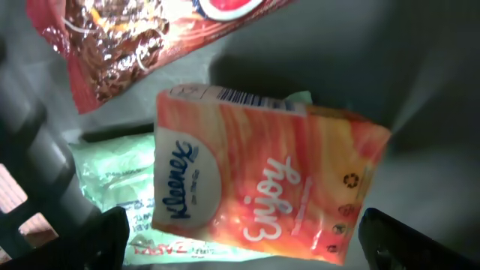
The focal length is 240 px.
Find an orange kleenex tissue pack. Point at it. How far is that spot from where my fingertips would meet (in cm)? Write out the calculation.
Where the fingertips would meet: at (239, 221), depth ~ 9.5 cm
Orange kleenex tissue pack: at (262, 172), depth ~ 7.7 cm
Forward = object depth - fingertip depth = 7.7 - 9.5 = -1.8 cm
Right of the fingertips ~ 0.7 cm
Down from the fingertips ~ -2.2 cm
Distance = sqrt(forward**2 + right**2 + down**2) = sqrt((-1.8)**2 + 0.7**2 + (-2.2)**2) = 2.9 cm
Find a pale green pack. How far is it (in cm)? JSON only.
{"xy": [112, 180], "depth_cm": 12.3}
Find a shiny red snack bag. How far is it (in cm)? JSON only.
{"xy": [128, 45], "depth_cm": 9.5}
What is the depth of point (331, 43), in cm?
10.0
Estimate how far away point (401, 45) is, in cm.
9.7
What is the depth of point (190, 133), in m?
0.08
